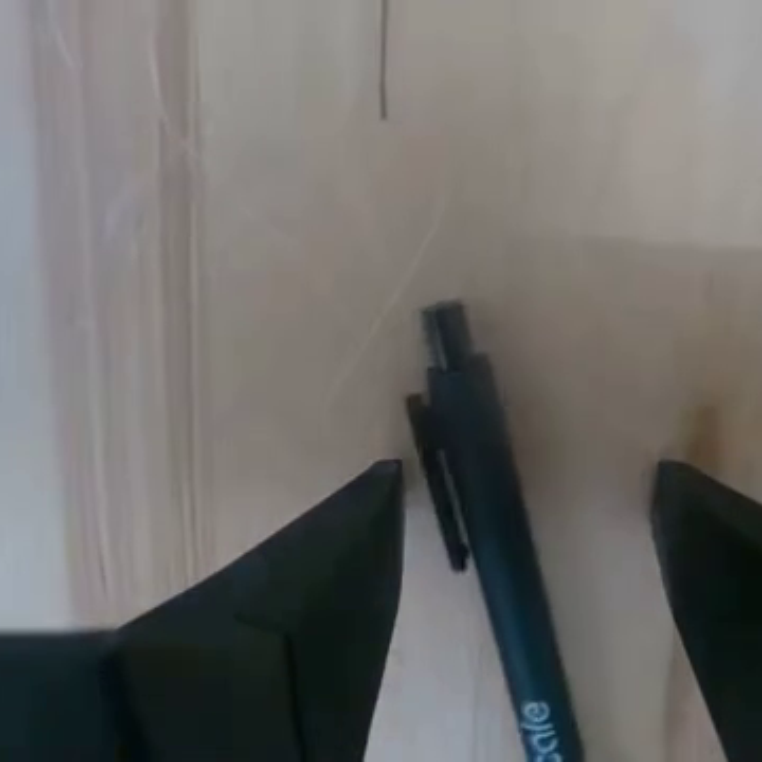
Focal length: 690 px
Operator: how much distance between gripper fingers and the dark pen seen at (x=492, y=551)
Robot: About 1.3 cm
